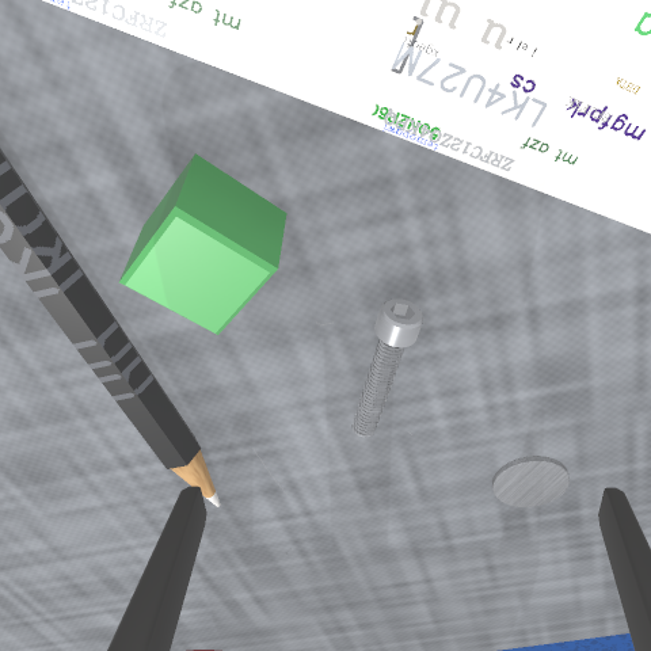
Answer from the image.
Prompt: The coin: nearer than 17 cm to the end effector's fingertips? Return a boolean.
Response: true

Prompt: The pencil is on the left or the right of the end effector?
Response: left

Prompt: How far apart sideways are the gripper tips and the cube, and in what direction in centimeters?
Response: 3 cm left

Prompt: distance from fingertips to the spot at pixel (377,111) in centimeters?
Response: 7 cm

Prompt: How far must the end effector move forward until its tips are level with the spot at pixel (103,290) in centimeters?
Response: 4 cm

Prompt: Tell me how much farther the gripper must advance to line up with the pencil. Answer in centimeters.
Response: 3 cm

Prompt: How far in front of the tool tip does the cube sit along the gripper's axis, ignoring sideways offset in centimeters?
Response: 2 cm

